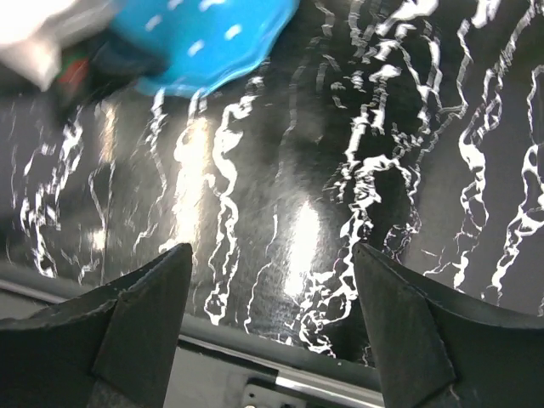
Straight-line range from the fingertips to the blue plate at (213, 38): 0.224 meters.
